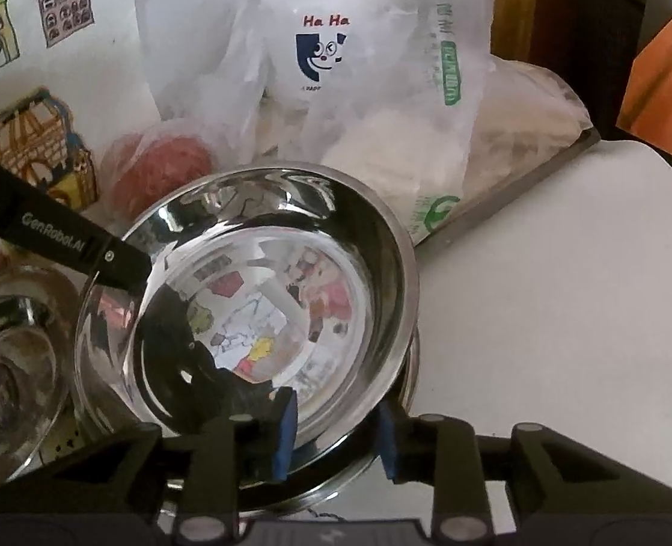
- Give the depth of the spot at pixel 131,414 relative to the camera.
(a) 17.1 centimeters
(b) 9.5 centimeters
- (a)
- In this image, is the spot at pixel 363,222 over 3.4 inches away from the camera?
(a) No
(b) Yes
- (b)
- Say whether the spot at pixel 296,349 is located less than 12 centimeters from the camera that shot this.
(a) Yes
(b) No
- (b)
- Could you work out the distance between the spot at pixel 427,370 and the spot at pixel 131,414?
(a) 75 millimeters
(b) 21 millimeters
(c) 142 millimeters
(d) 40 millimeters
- (c)
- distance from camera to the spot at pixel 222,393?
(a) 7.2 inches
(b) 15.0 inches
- (a)
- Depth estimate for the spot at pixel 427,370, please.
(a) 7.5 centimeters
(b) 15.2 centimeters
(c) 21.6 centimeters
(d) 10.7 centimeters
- (c)
